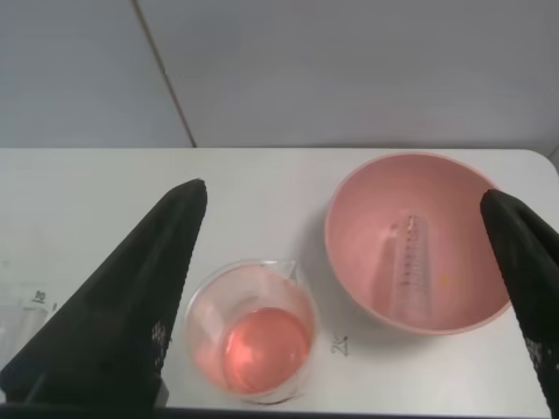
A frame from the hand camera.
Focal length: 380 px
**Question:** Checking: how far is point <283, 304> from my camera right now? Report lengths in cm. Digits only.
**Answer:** 32.6

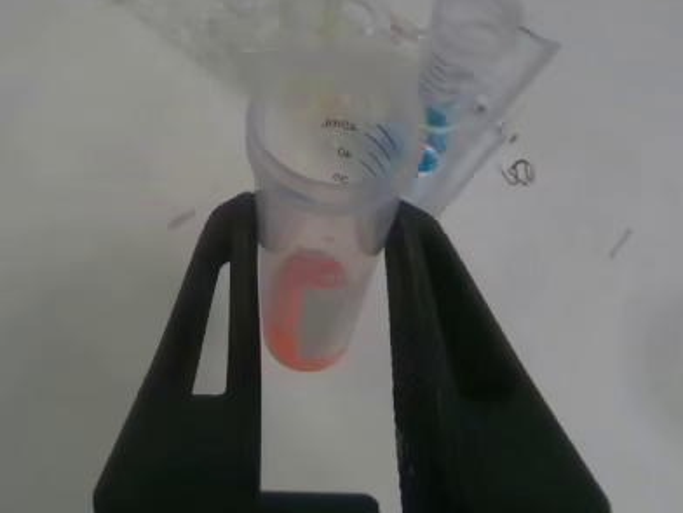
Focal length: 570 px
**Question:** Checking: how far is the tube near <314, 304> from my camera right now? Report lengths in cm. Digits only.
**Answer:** 12.9

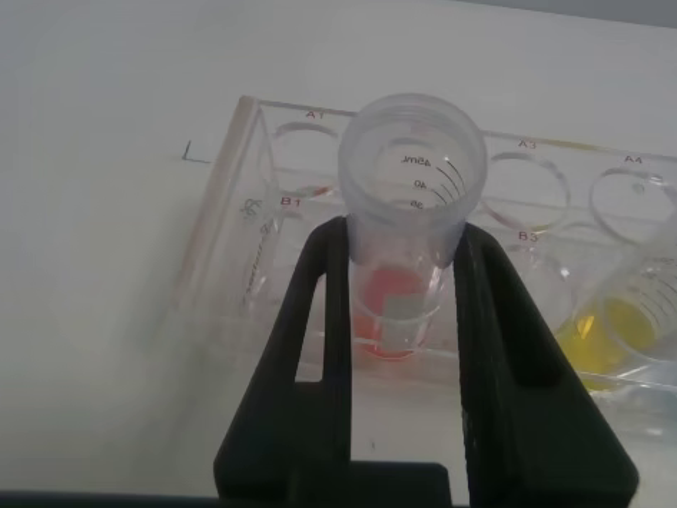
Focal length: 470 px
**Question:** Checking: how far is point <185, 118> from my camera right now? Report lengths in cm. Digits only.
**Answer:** 25.4

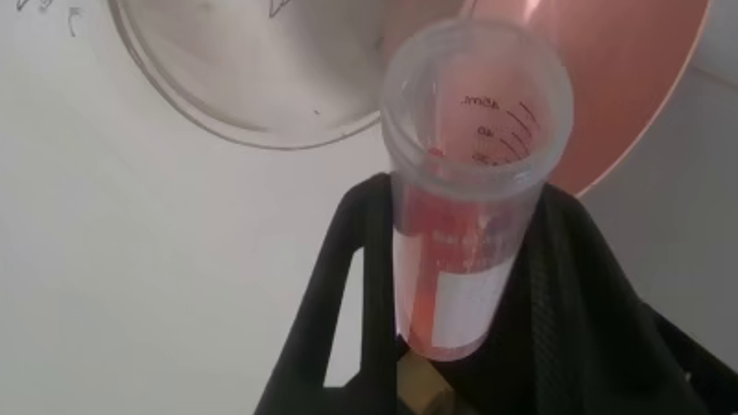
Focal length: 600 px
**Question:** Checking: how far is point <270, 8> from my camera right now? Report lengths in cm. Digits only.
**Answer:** 22.4

